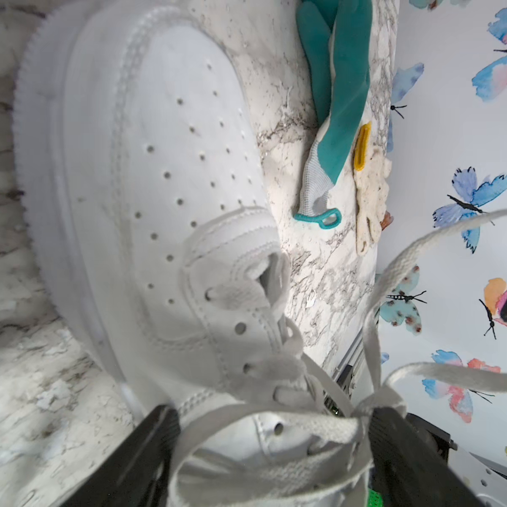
Q: To aim at the white sneaker located at <164, 263>, where should the TCP go, across and up or down in cm? Tell me briefly.
A: 3.2 centimetres left and 4.9 centimetres up to line up with the white sneaker located at <164, 263>.
Q: how far ahead of the gripper tips is the white sneaker located at <164, 263> along its axis
Measure in cm. Tell me briefly.
A: 1.2 centimetres along the approach axis.
